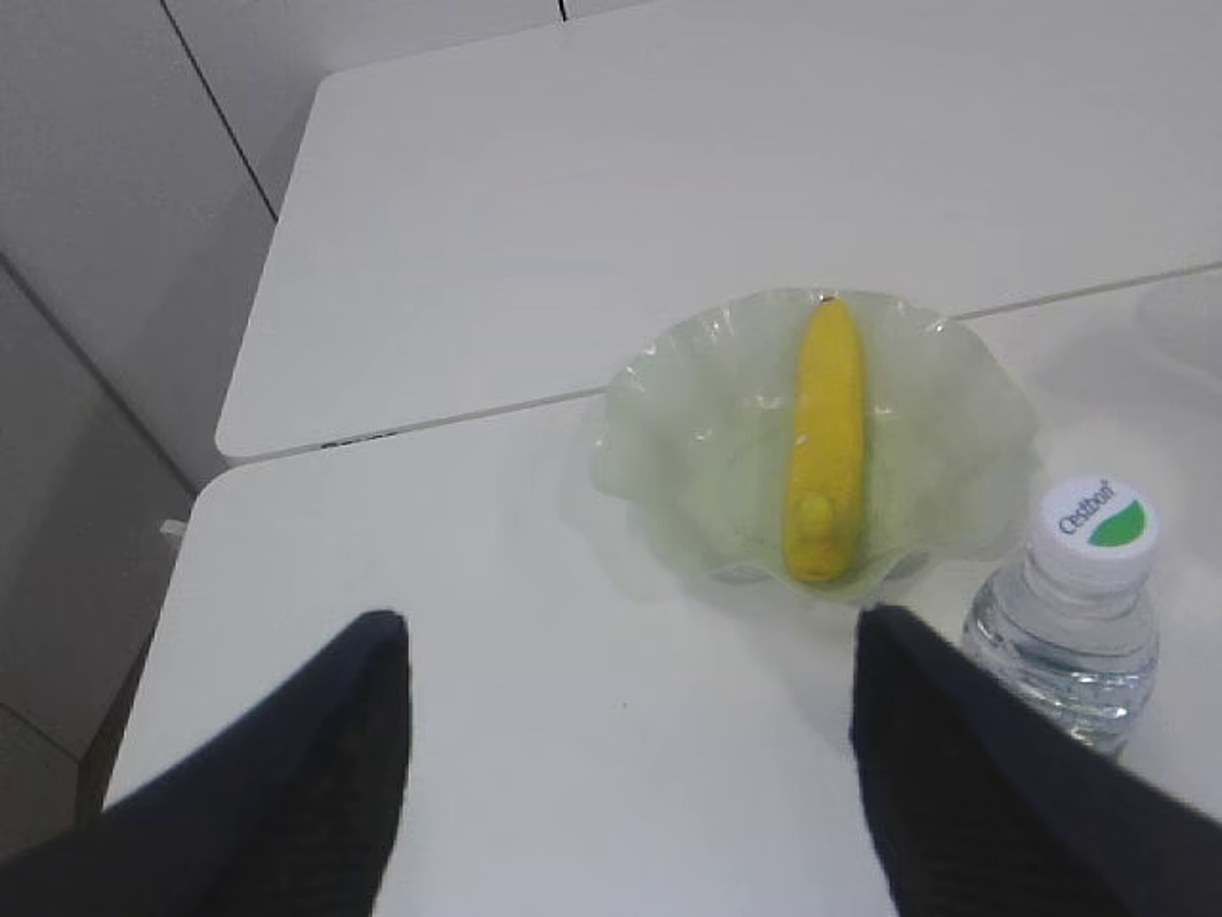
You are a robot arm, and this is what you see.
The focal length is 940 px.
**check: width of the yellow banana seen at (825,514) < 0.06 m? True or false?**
true

